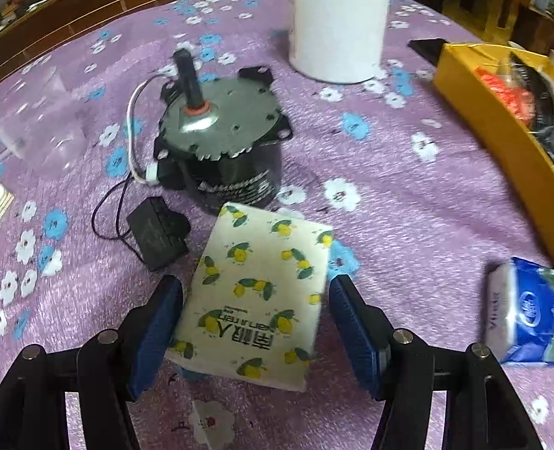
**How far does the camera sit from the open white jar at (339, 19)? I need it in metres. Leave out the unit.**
0.162

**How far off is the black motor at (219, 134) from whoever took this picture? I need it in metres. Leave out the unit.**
0.113

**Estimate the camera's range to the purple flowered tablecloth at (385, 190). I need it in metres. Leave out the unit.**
0.153

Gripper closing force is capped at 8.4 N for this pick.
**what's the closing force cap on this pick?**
8.4 N

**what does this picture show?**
A gripper's fingers on either side of a lemon-print packet on a purple floral tablecloth, with a motor-like device and a few other items around it.

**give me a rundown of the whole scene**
A pale packet with a lemon print sits between the gripper's two fingers on a purple flowered cloth. Behind it is a dark round motor-like device with wires, and a white cylindrical object stands further back. On the right there's a yellow bin with items in it and a small blue and white package.

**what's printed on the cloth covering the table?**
white and blue flowers

